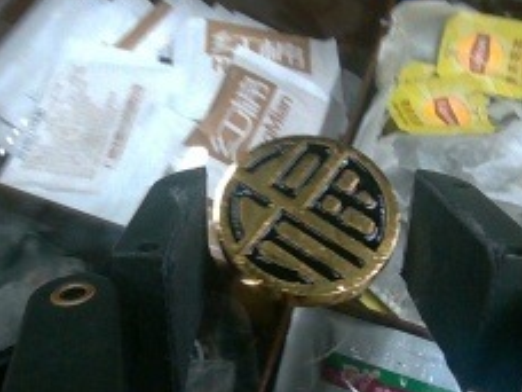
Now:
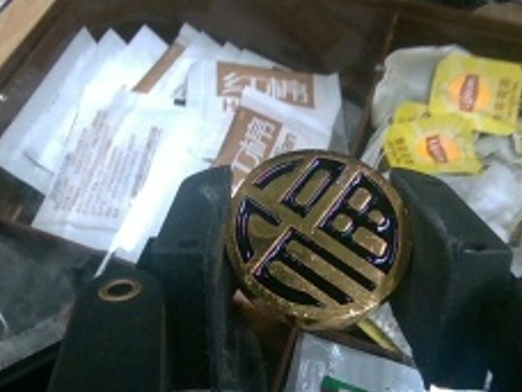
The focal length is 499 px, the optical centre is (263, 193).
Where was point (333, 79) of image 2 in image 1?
[330, 45]
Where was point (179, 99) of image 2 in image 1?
[165, 57]
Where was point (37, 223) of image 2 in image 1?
[1, 181]
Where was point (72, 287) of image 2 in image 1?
[38, 252]
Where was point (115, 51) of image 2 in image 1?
[95, 6]
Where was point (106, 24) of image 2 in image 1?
out of view
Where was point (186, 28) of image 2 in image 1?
out of view
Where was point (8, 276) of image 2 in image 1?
out of view
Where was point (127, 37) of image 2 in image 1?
out of view
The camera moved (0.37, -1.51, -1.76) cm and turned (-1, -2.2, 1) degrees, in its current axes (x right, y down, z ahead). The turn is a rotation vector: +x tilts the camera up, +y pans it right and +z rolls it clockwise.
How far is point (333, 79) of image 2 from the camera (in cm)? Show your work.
Match in image 1: (330, 45)
Lens distortion: small
Corrected for the turn = (330, 45) rotated by (1, 2.2, -1) degrees = (347, 33)
Shift in y = 33 − 79 = -46 px
Pixels from centre = 33 − 193 = -160 px
Depth = (focal length × move down − pixels from centre × move ahead) / shift = (499 × (-1.51) − (-160) × (-1.76)) / (-46) = (-753.49 − 281.6) / (-46) = -1035.09 / (-46) = 22.5 cm
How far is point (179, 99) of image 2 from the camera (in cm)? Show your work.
Match in image 1: (165, 57)
Lens distortion: small
Corrected for the turn = (165, 57) rotated by (1, 2.2, -1) degrees = (182, 50)
Shift in y = 50 − 99 = -49 px
Pixels from centre = 50 − 193 = -143 px
Depth = (focal length × move down − pixels from centre × move ahead) / shift = (499 × (-1.51) − (-143) × (-1.76)) / (-49) = (-753.49 − 251.68) / (-49) = -1005.17 / (-49) = 20.5 cm
